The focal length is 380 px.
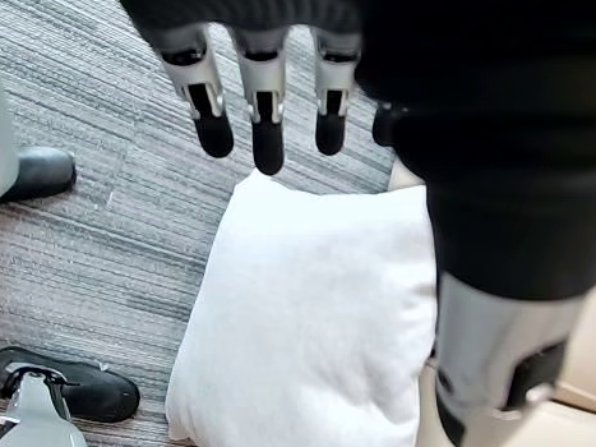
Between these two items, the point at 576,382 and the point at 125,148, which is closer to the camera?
the point at 576,382

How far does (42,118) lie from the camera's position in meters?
0.538

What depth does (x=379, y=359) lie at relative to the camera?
0.313 m

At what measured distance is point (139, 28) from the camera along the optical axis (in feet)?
0.283

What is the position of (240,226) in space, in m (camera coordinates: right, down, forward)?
(-0.076, 0.004, 0.511)

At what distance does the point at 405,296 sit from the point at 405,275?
1.8cm

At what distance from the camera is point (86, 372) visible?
1.752 feet

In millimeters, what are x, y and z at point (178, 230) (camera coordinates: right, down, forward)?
(-184, 11, 595)

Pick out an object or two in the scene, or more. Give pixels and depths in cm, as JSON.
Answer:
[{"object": "white cushion", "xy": [310, 350], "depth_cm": 34.3}]

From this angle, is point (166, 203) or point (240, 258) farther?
point (166, 203)

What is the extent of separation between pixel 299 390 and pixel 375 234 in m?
0.154

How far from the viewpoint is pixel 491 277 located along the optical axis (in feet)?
0.210

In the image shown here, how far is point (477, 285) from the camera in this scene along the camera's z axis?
2.62 inches

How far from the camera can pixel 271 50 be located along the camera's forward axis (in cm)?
13.4

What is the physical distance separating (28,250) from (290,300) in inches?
15.15

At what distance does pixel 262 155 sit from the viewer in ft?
0.609

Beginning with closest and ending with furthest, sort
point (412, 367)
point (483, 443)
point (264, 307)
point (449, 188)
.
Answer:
point (449, 188) → point (483, 443) → point (412, 367) → point (264, 307)

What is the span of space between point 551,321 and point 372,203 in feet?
1.032
